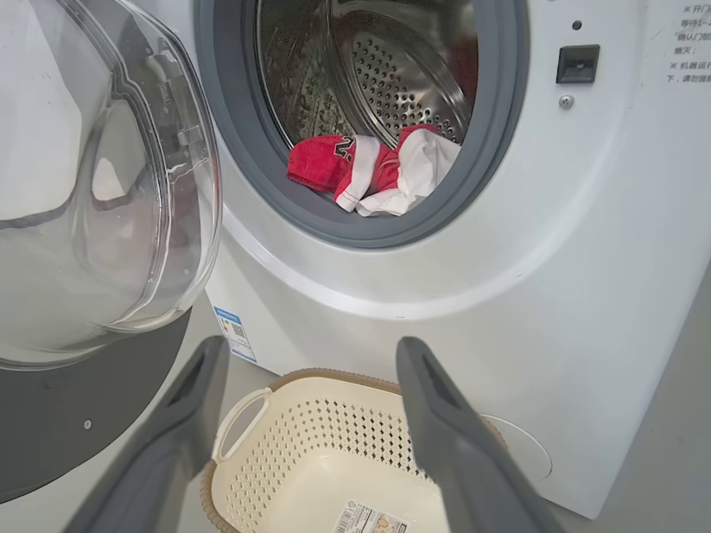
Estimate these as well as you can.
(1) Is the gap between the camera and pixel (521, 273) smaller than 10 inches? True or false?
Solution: false
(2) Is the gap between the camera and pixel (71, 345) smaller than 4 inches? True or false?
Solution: false
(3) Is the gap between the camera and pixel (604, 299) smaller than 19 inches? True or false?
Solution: true
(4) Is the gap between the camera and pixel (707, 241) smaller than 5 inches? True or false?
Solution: false
